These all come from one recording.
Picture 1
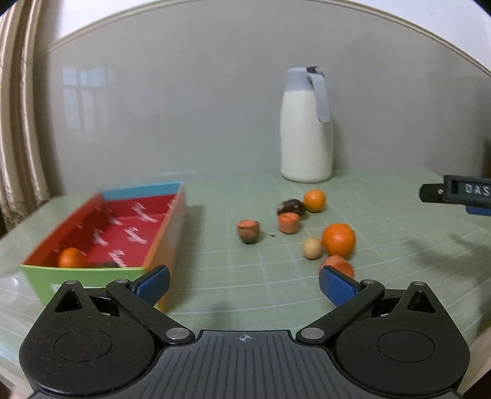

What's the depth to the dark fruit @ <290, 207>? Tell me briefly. Close to 32.4 centimeters.
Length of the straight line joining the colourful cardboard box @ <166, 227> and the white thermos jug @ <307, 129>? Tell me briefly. About 36.0 centimeters, straight-line.
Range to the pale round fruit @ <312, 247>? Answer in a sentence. The pale round fruit @ <312, 247> sits about 24.4 centimeters away.
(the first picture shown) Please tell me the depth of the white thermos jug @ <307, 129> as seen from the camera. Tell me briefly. Looks like 44.8 centimeters.
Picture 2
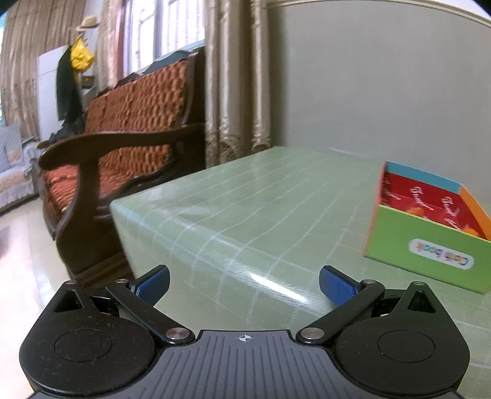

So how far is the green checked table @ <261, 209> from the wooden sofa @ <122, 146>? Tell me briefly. About 46.2 centimeters apart.
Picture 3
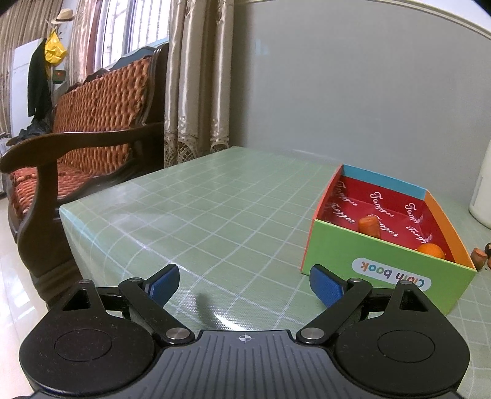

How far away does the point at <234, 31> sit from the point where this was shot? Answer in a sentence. I'd estimate 58.7 centimeters.
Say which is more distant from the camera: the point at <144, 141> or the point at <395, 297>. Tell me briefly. Farther: the point at <144, 141>
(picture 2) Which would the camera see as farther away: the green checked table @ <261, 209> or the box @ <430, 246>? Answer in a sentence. The more distant is the green checked table.
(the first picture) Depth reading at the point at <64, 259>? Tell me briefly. About 20.2 centimeters.
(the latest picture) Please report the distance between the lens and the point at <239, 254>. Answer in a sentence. That's 22.0 centimeters.
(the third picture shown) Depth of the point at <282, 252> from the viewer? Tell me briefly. Roughly 22.8 centimeters.
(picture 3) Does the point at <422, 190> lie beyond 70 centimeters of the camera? no
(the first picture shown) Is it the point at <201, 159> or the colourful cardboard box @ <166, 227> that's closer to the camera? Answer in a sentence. It looks like the colourful cardboard box @ <166, 227> is nearer.
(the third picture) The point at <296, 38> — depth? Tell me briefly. 50.9 centimeters.
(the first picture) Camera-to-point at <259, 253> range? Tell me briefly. Close to 27.5 centimeters.
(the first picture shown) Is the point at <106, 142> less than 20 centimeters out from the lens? no
